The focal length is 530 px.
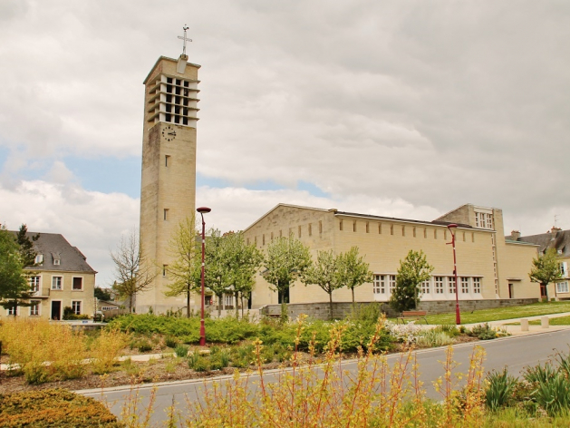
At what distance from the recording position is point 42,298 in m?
53.2

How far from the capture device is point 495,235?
176 feet

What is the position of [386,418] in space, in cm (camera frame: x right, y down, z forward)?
(92, 186, 485)

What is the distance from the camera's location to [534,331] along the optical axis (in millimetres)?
24560

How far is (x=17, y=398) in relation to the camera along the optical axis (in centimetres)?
604

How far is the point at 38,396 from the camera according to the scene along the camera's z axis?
240 inches

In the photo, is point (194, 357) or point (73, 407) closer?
point (73, 407)

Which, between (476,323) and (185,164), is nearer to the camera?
(476,323)

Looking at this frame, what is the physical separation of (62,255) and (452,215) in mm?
41631

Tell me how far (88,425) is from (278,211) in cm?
4499

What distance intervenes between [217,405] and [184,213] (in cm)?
3969

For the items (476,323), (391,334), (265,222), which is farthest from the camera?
(265,222)

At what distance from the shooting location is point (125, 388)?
12.6m

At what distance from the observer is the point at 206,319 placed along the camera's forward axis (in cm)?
2658

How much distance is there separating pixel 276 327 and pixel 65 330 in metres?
9.80

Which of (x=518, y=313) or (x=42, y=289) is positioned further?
(x=42, y=289)

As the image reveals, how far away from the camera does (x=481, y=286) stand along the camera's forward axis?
5092 cm

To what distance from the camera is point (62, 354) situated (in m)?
13.6

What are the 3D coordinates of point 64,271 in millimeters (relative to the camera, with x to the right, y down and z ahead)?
(-22766, 5950, 55285)

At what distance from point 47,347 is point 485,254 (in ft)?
152

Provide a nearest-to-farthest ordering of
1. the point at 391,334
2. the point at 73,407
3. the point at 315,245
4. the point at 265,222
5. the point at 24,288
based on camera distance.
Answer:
the point at 73,407 < the point at 391,334 < the point at 24,288 < the point at 315,245 < the point at 265,222

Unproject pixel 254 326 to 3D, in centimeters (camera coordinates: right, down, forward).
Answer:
(-127, 467, 2208)

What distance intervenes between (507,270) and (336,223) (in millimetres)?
22871
